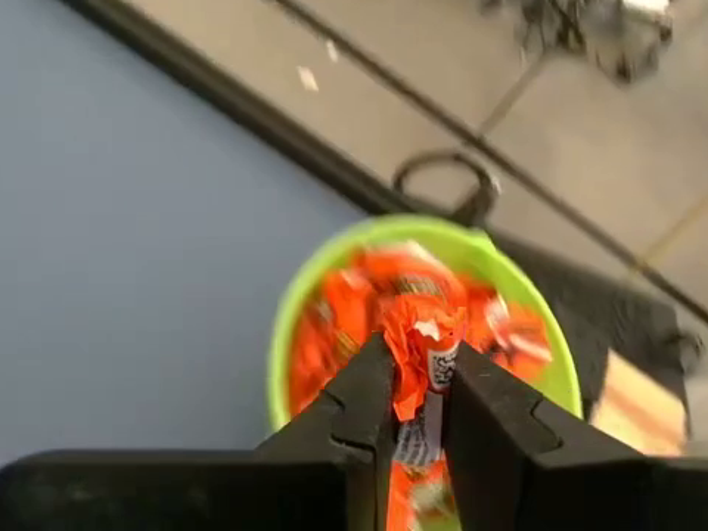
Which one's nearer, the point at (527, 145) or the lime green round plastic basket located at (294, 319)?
lime green round plastic basket located at (294, 319)
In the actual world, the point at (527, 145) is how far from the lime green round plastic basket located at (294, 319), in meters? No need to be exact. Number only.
1.81
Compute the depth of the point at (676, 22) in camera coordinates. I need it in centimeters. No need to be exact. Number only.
276
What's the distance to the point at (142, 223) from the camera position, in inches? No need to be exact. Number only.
12
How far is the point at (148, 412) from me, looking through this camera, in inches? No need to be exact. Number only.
10
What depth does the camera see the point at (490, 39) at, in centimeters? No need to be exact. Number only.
198
